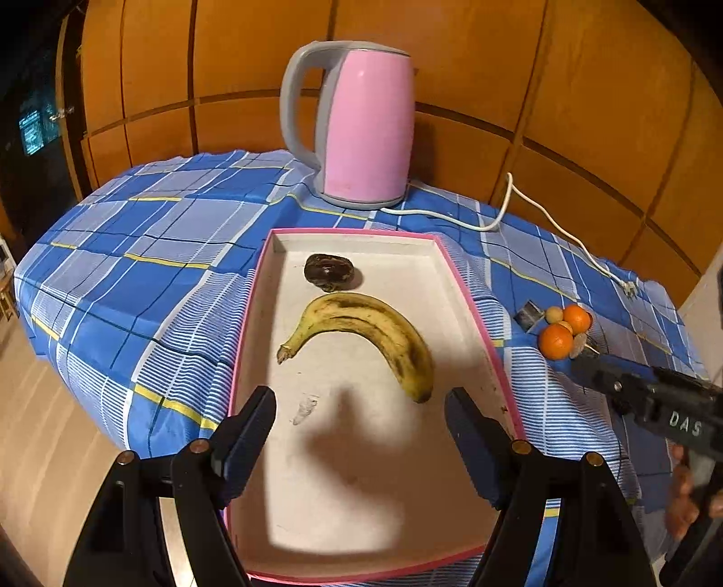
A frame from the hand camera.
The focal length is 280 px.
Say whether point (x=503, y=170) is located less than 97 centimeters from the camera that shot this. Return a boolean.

true

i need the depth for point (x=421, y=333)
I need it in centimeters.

around 23.9 centimeters

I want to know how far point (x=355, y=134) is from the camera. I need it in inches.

around 11.7 inches

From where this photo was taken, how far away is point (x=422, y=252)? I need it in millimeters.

around 307 millimeters

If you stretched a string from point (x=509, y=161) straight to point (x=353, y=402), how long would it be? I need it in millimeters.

around 519 millimeters

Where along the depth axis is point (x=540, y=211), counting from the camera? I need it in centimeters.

around 45.0 centimeters

